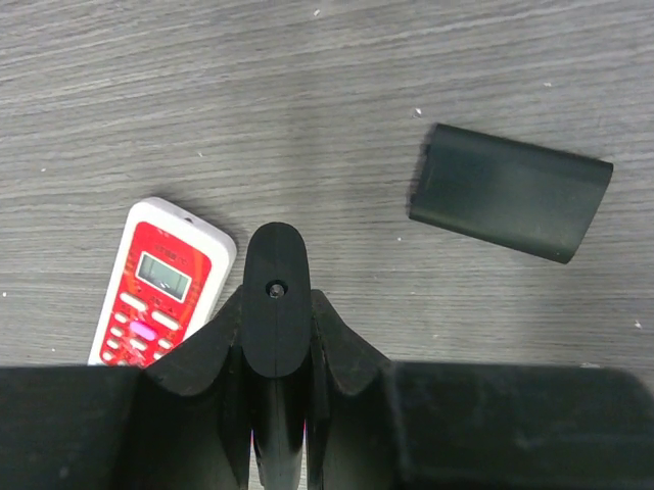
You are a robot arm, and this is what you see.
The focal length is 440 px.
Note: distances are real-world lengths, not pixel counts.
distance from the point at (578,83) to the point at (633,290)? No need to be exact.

approximately 3 in

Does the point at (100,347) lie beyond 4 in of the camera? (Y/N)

Y

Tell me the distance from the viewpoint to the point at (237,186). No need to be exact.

approximately 8 in

